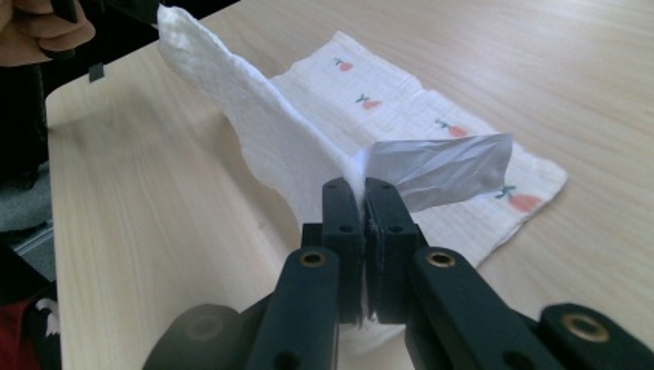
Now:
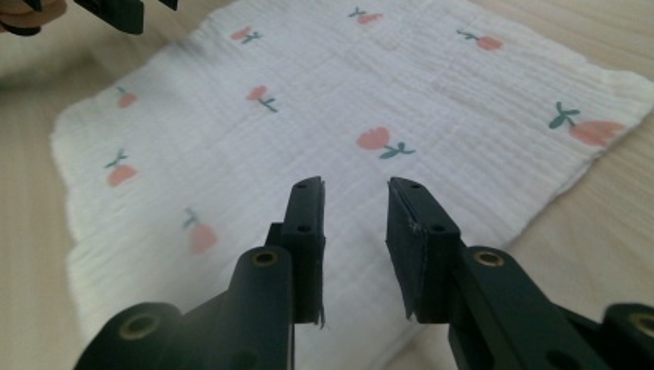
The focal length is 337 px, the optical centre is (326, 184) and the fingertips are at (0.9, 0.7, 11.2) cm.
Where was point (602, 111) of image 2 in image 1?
[530, 188]
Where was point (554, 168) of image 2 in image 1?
[496, 227]
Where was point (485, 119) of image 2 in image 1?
[452, 189]
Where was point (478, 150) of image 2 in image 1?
[447, 212]
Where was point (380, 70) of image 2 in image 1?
[378, 146]
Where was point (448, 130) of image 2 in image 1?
[426, 196]
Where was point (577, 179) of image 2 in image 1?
[511, 235]
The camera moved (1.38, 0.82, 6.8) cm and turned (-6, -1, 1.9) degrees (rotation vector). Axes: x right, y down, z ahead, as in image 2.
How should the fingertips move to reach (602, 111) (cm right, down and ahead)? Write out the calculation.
Same point in image 1: (530, 188)
Lens distortion: small
Without the rotation = (530, 188) rotated by (6, 1, -1.9) degrees = (539, 145)
Shift in x = 539 - 602 = -63 px
Pixels from centre = 539 - 326 = 213 px
Depth = (focal length * move right - pixels from centre * move ahead) / shift = (337 * 1.38 - 213 * 6.8) / (-63) = (465.06 - 1448.4) / (-63) = -983.34 / (-63) = 15.6 cm
Right of the camera = (x - centre x) * depth / focal length = (602 - 326) * 15.6 / 337 = 12.8 cm
Down from the camera = (y - centre y) * depth / focal length = (111 - 184) * 15.6 / 337 = -3.4 cm
From the fingertips = (right, down, depth) - fingertips = (12.8, -3.4, 15.6) - (0.9, 0.7, 11.2) = (11.9, -4.1, 4.4) cm
Would closing now pinch that exact spot? no
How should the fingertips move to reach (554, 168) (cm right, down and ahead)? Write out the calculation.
Same point in image 1: (496, 227)
Lens distortion: small
Without the rotation = (496, 227) rotated by (6, 1, -1.9) degrees = (503, 186)
Shift in x = 503 - 554 = -51 px
Pixels from centre = 503 - 326 = 177 px
Depth = (focal length * move right - pixels from centre * move ahead) / shift = (337 * 1.38 - 177 * 6.8) / (-51) = (465.06 - 1203.6) / (-51) = -738.54 / (-51) = 14.5 cm
Right of the camera = (x - centre x) * depth / focal length = (554 - 326) * 14.5 / 337 = 9.8 cm
Down from the camera = (y - centre y) * depth / focal length = (168 - 184) * 14.5 / 337 = -0.7 cm
From the fingertips = (right, down, depth) - fingertips = (9.8, -0.7, 14.5) - (0.9, 0.7, 11.2) = (8.9, -1.4, 3.3) cm
Would closing now pinch that exact spot? no
